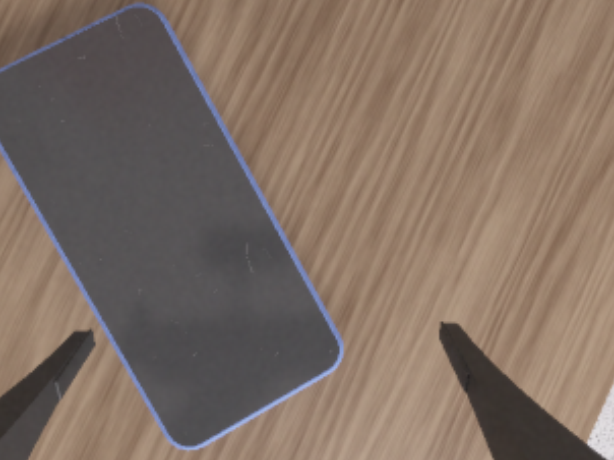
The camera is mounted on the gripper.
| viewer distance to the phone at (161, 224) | 18.5 centimeters. |
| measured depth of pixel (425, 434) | 20.2 centimeters. |
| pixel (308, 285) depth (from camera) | 19.1 centimeters. |
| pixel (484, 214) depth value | 20.9 centimeters. |
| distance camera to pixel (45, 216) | 18.1 centimeters. |
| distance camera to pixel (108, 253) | 18.3 centimeters. |
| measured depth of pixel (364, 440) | 19.9 centimeters. |
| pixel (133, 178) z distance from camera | 18.5 centimeters. |
